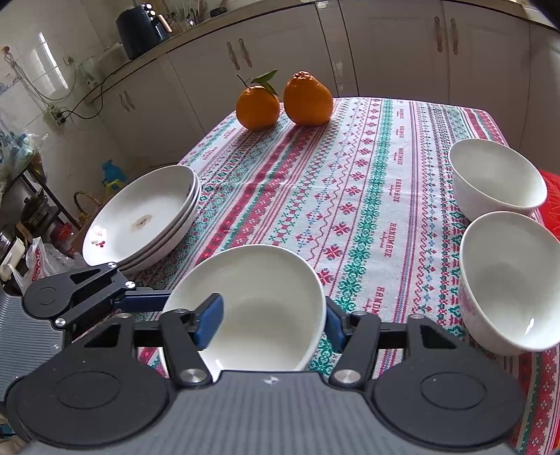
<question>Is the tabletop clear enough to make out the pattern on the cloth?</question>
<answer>Yes, the tabletop is well lit and sharp enough to show the cloth's pattern.</answer>
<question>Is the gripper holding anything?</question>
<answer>Its blue-tipped fingers are at a white bowl, but it isn't clear whether they are gripping it.</answer>
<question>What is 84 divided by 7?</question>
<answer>It is 12.</answer>
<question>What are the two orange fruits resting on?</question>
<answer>They are resting on the striped, patterned cloth at the far end of the table.</answer>
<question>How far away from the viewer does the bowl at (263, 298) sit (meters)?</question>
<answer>0.164 metres</answer>
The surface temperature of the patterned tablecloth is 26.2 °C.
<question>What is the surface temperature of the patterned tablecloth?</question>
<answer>The tablecloth's surface temperature is 26.2 °C.</answer>
